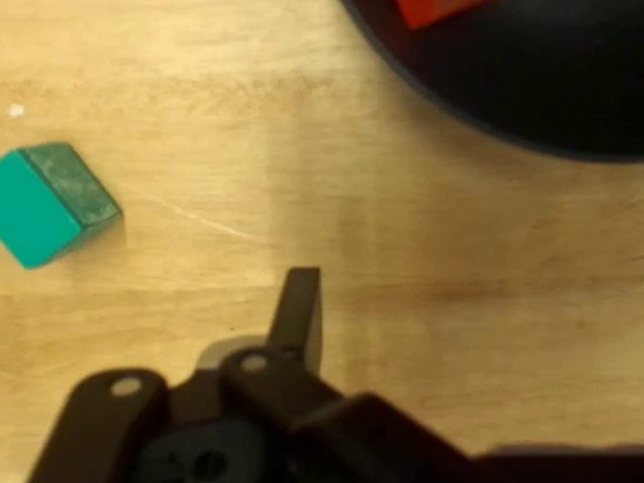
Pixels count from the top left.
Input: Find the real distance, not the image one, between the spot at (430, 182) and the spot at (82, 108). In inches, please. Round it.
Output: Approximately 5 inches.
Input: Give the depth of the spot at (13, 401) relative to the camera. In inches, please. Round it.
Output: Depth: 11 inches.
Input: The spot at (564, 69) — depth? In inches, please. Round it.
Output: It's 8 inches away.
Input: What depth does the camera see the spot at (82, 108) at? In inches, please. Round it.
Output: Roughly 10 inches.
